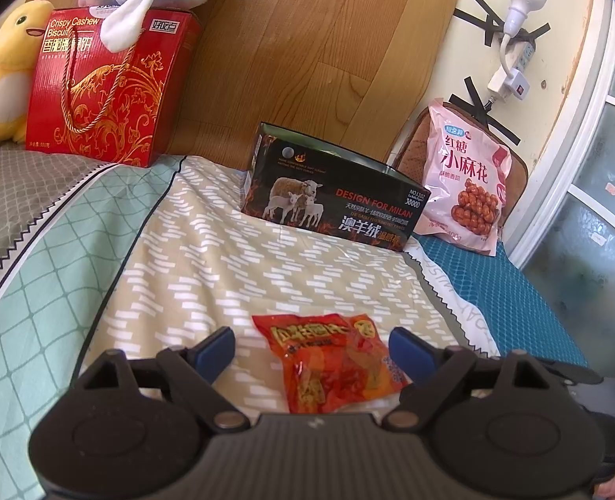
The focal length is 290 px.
Between point (239, 390) and point (396, 117), the one closer to the camera is point (239, 390).
Between point (491, 124) and point (146, 91), the one closer to the camera is point (146, 91).
Between point (101, 77) and point (392, 388), the one closer to the camera is point (392, 388).
The distance of point (392, 388) from point (491, 124) is about 57.0 cm.
